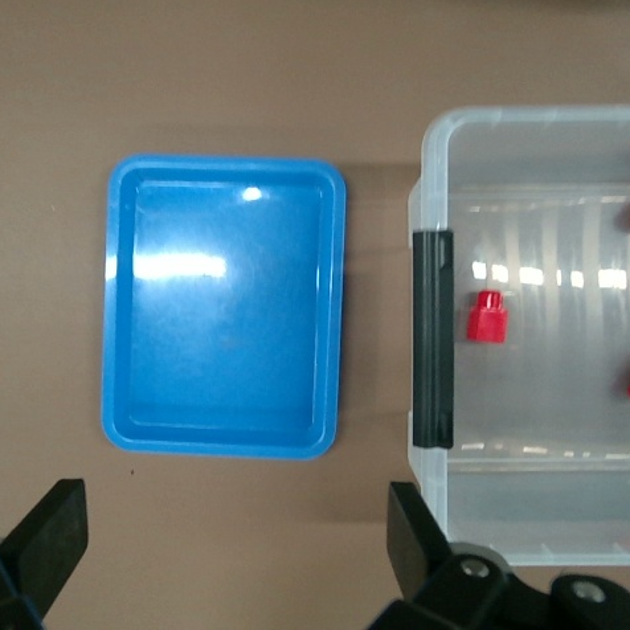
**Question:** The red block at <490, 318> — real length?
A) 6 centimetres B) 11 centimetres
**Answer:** A

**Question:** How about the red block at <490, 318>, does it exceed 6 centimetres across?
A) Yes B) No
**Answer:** B

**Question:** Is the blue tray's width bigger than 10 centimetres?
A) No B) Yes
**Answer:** B

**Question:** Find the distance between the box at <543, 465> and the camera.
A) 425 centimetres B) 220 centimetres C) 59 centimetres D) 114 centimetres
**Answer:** C

